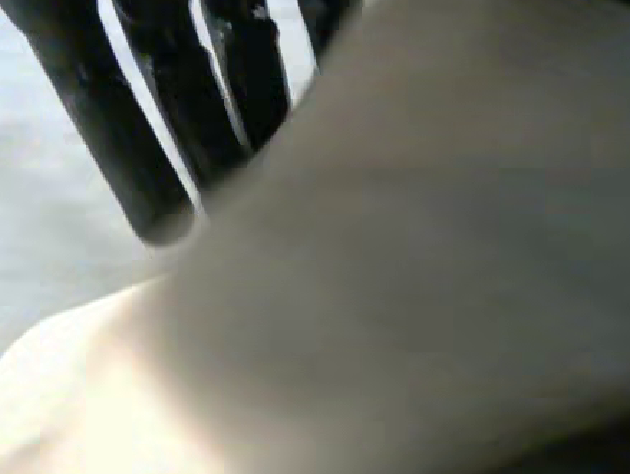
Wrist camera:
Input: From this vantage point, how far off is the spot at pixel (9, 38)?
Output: Roughly 69.0 centimetres from the viewpoint.
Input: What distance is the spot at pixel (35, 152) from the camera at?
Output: It's 65.0 centimetres away.
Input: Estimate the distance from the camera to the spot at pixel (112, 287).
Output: Maybe 62.3 centimetres.
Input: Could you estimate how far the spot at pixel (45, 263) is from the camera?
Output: 61.2 centimetres or so.
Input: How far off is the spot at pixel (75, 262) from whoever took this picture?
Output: 62.1 centimetres, roughly.
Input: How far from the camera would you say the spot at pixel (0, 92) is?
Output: Somewhere near 66.5 centimetres.
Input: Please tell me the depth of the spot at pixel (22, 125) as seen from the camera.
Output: Depth: 65.8 centimetres.
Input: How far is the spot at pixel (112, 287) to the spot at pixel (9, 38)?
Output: It comes to 34.4 centimetres.
